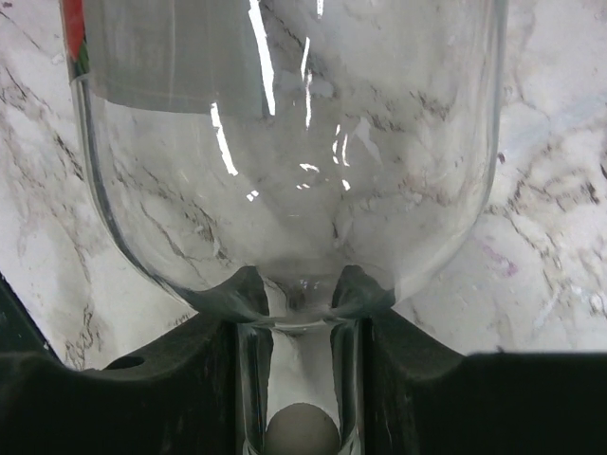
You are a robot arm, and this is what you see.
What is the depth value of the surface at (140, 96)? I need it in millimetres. Approximately 157 mm.
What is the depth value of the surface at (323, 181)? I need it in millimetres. Approximately 148 mm.
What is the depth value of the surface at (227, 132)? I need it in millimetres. Approximately 152 mm.
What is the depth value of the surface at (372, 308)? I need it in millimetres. Approximately 106 mm.
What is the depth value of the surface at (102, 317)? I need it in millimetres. Approximately 185 mm.
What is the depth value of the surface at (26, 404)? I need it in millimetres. Approximately 36 mm.
